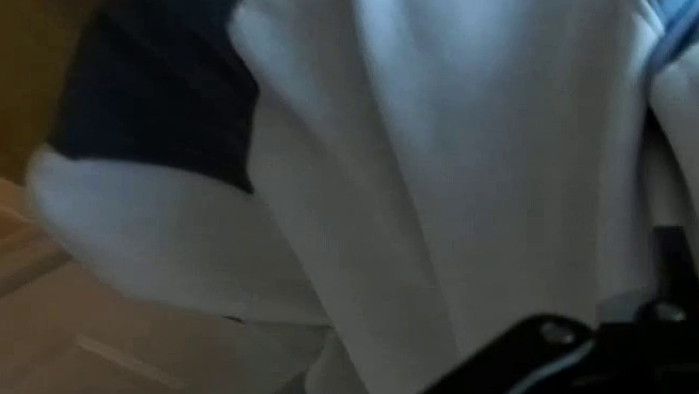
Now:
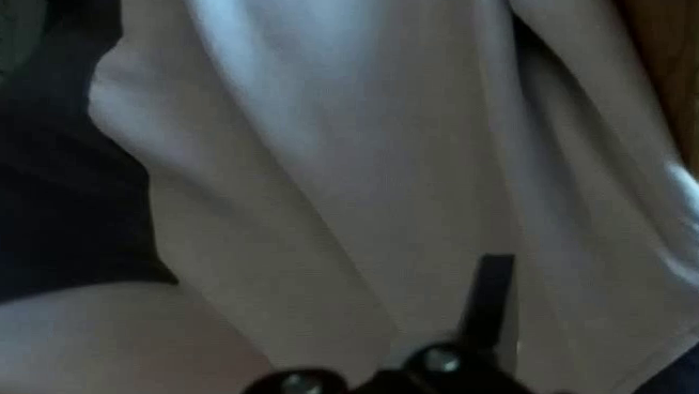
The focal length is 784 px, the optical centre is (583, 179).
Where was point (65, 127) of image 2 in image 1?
[200, 28]
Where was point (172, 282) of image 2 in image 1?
[248, 191]
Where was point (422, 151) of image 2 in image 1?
[520, 179]
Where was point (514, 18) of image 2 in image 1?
[649, 113]
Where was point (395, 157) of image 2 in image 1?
[494, 176]
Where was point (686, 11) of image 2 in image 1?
out of view
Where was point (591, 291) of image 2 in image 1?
hidden
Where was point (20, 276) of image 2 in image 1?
[114, 139]
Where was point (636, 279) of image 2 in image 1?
hidden
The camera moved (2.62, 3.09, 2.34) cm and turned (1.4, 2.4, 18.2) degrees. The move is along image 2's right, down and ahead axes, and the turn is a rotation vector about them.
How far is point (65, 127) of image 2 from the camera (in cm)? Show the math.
In image 1: (200, 28)
Lens distortion: small
With the camera's turn undone = (200, 28) rotated by (-1.4, -2.4, -18.2) degrees = (134, 179)
Disparity in x = 134 - 65 = 69 px
Pixels from centre = 134 - 583 = -449 px
Depth = (focal length * move right - pixels from centre * move ahead) / disparity = (784 * 2.62 - (-449) * 2.34) / 69 = (2054.08 - (-1050.66)) / 69 = 3104.74 / 69 = 45.0 cm
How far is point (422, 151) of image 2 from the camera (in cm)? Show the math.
In image 1: (520, 179)
Lens distortion: small
With the camera's turn undone = (520, 179) rotated by (-1.4, -2.4, -18.2) degrees = (494, 223)
Disparity in x = 494 - 422 = 72 px
Pixels from centre = 494 - 583 = -89 px
Depth = (focal length * move right - pixels from centre * move ahead) / disparity = (784 * 2.62 - (-89) * 2.34) / 72 = (2054.08 - (-208.26)) / 72 = 2262.34 / 72 = 31.4 cm
